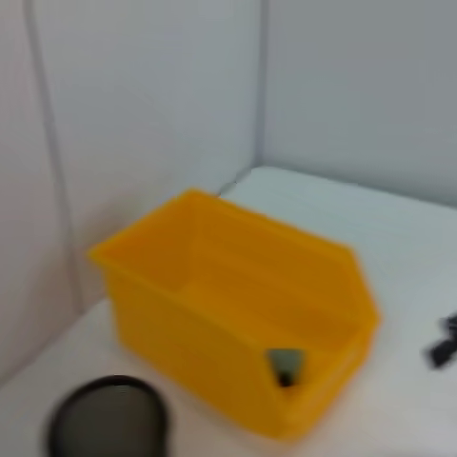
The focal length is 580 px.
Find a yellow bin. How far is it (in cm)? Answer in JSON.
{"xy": [216, 285], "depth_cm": 62.3}
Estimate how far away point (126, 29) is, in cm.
55.1
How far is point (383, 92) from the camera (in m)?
0.75
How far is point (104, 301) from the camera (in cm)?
63.9
